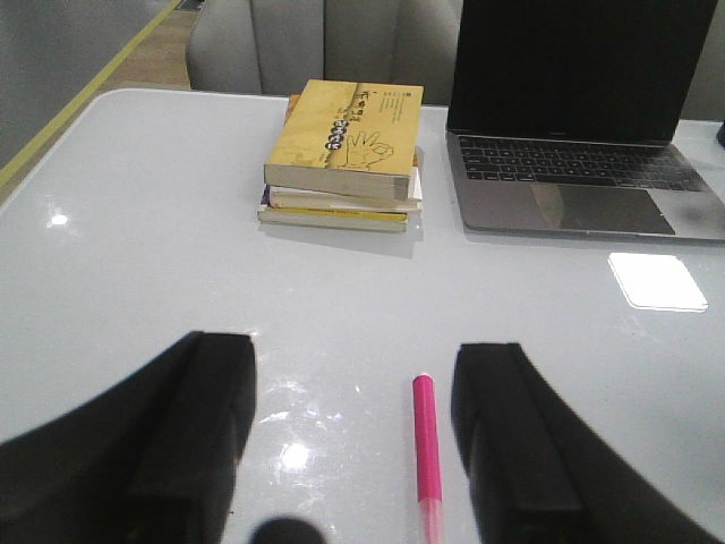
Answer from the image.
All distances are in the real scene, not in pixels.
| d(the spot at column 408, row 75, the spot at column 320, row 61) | 17.7 centimeters. |
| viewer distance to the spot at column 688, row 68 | 69.9 centimeters. |
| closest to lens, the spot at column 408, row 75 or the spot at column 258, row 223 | The spot at column 258, row 223. |
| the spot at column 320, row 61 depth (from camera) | 106.7 centimeters. |
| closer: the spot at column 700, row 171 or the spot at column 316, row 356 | The spot at column 316, row 356. |
